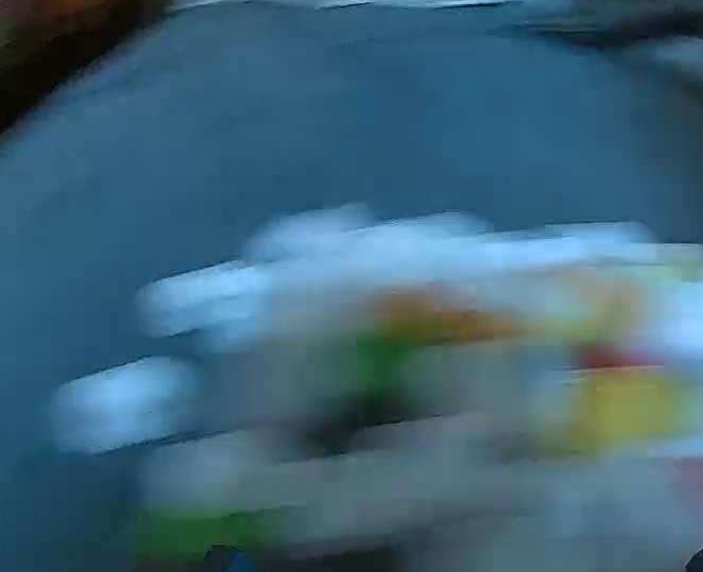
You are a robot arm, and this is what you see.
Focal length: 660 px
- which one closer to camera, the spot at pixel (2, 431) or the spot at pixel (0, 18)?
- The spot at pixel (2, 431)
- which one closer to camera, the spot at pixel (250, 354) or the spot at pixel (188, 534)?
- The spot at pixel (188, 534)
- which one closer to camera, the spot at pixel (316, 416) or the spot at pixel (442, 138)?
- The spot at pixel (316, 416)
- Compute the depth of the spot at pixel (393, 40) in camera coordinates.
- 0.639 meters
